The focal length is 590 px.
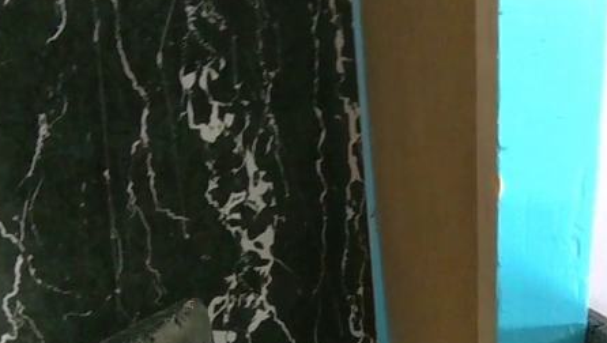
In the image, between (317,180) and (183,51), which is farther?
(317,180)

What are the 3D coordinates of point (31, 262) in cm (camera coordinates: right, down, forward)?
(-11.8, 4.1, 27.7)

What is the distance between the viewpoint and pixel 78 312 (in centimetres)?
29.4

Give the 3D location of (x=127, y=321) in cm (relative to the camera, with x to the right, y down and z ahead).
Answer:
(-9.0, 7.8, 31.4)

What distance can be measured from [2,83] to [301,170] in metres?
0.186

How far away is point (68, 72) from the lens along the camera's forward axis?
28.1cm

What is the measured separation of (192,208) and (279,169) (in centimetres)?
6.9

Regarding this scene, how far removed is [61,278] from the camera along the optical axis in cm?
28.7

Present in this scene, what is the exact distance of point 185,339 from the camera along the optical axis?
0.133 m

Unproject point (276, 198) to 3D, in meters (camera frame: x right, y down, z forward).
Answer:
(-0.016, 0.018, 0.386)

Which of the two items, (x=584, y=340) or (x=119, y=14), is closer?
(x=584, y=340)

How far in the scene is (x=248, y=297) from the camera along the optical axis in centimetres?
37.7

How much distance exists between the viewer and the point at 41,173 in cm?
27.6

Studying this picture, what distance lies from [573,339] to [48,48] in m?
0.243

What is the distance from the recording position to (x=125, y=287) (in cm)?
31.2

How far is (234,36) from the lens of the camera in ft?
1.133

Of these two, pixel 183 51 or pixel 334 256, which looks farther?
pixel 334 256

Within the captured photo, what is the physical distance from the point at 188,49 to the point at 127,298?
132 millimetres

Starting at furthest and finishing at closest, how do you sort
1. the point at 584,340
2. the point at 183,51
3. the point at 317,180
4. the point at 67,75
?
the point at 317,180
the point at 183,51
the point at 67,75
the point at 584,340

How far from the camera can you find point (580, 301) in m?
0.111

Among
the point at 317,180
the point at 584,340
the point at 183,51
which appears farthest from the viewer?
the point at 317,180

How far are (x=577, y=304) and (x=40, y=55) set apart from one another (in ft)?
0.790

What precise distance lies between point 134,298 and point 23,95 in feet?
0.366
